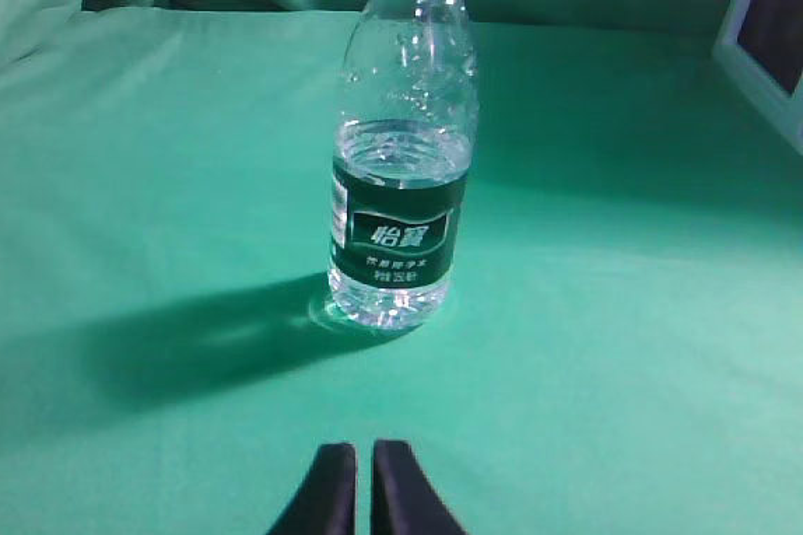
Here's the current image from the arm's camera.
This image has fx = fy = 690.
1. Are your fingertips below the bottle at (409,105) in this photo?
Yes.
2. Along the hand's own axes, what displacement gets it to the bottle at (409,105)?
Go 1.7 cm right, 5.2 cm up and 17.9 cm forward.
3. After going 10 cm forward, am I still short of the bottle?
Yes.
